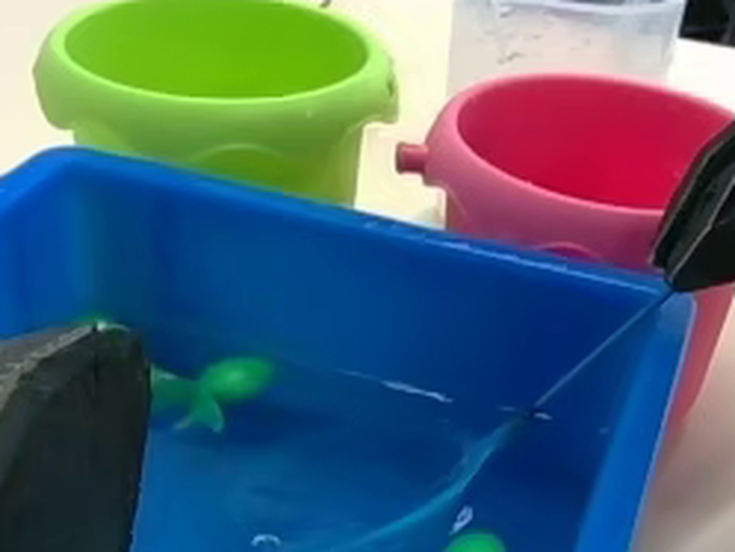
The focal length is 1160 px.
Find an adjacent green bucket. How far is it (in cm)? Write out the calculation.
Position in the image: (273, 116)
Opposite edges: (48, 39), (387, 120)
Apparent span = √((387 - 48)² + (120 - 39)²) = 349 px
Physical span ≈ 11.0 cm
Depth = focal length × physical span / apparent span = 1160 × 11.0 / 349 = 36.6 cm
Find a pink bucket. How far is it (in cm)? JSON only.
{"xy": [568, 163], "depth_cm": 39.5}
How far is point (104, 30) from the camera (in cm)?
39.0
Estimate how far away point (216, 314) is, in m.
0.334
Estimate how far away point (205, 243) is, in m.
0.325
